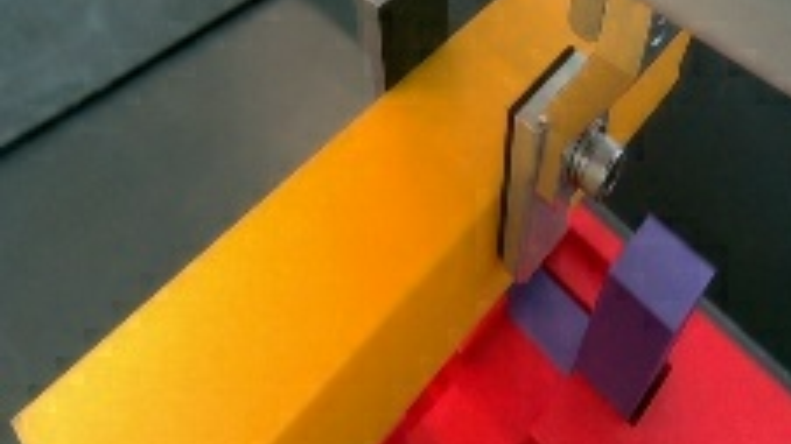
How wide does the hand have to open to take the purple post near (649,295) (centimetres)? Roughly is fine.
Maybe 3 centimetres.

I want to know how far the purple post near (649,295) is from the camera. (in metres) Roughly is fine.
It's about 0.20 metres away.

